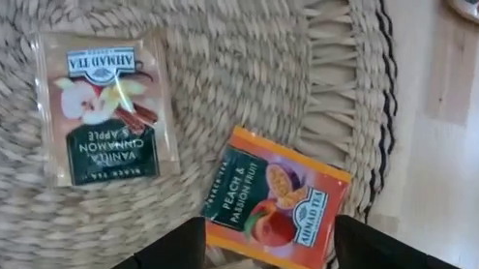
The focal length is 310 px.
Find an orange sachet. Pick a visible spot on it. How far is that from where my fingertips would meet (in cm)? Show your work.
Where the fingertips would meet: at (272, 232), depth ≈ 11.0 cm
Orange sachet: at (278, 201), depth ≈ 17.7 cm
Forward = object depth - fingertip depth = 17.7 - 11.0 = 6.7 cm
Right of the fingertips ≈ 0.9 cm
Down from the fingertips ≈ -0.5 cm
Straight-line distance = √(forward² + right² + down²) = √(6.7² + 0.9² + (-0.5)²) = 6.8 cm
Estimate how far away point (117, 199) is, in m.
0.163
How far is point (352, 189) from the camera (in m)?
0.195
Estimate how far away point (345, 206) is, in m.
0.193
